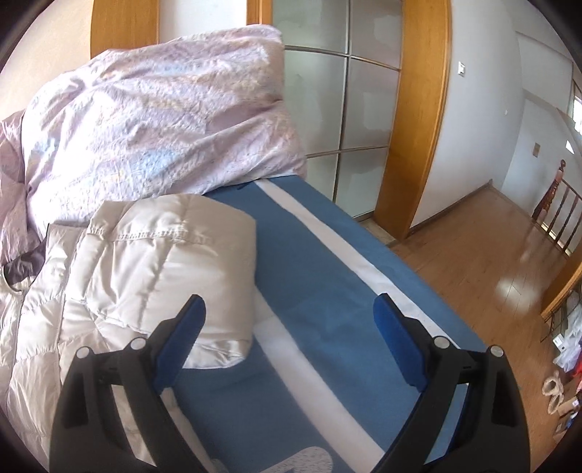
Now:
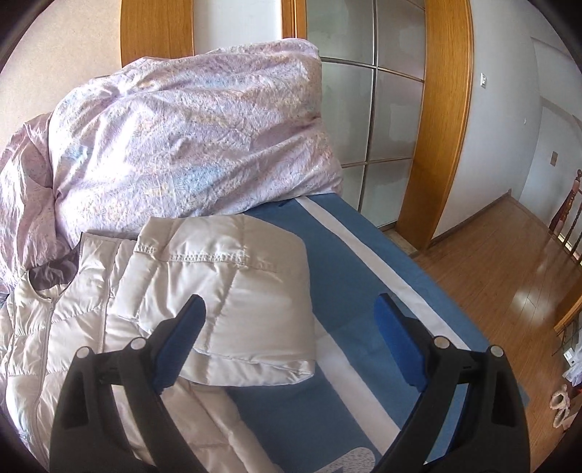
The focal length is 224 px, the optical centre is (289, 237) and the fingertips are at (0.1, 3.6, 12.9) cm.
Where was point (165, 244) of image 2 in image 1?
[114, 225]
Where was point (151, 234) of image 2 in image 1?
[102, 216]
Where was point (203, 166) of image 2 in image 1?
[158, 150]
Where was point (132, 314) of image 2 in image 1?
[81, 295]
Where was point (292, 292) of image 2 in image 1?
[228, 266]
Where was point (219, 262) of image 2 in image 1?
[158, 237]
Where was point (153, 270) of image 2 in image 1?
[101, 250]
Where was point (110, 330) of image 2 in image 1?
[66, 315]
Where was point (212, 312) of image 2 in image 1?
[146, 288]
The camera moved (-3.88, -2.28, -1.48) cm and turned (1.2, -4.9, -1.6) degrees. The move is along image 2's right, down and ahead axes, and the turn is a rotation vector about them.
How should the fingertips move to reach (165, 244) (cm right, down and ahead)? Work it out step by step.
Same point in image 1: (114, 225)
Lens distortion: too large to triangulate
Depth by eye: about 22.6 cm
Right of the camera: about -14.1 cm
Down from the camera: about 0.8 cm
From the fingertips = (right, down, depth) - fingertips = (-14.1, 0.8, 22.6) - (0.1, 3.6, 12.9) = (-14.2, -2.8, 9.7) cm
If I closed now, would that point be between the fingertips? no
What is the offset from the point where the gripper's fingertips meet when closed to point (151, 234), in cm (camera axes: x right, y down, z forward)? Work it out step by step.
Same point in image 1: (102, 216)
Lens distortion: too large to triangulate
Depth by eye: about 22.4 cm
Right of the camera: about -16.1 cm
Down from the camera: about -0.3 cm
From the fingertips = (right, down, depth) - fingertips = (-16.1, -0.3, 22.4) - (0.1, 3.6, 12.9) = (-16.2, -3.9, 9.5) cm
If I closed now, would that point be between the fingertips? no
